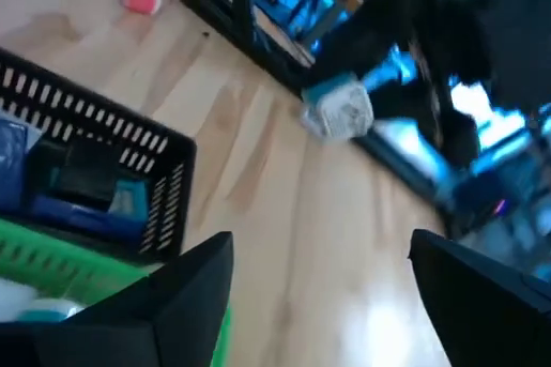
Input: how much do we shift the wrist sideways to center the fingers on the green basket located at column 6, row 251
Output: Roughly 6.1 inches left.
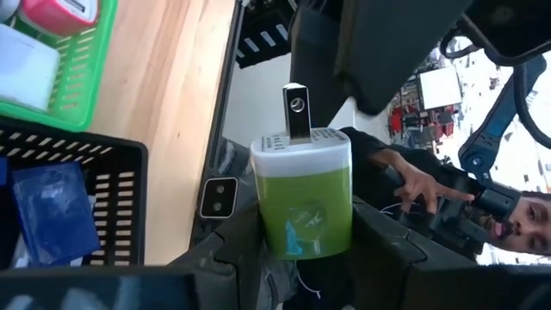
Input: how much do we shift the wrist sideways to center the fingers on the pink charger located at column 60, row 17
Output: Roughly 5.8 inches left.
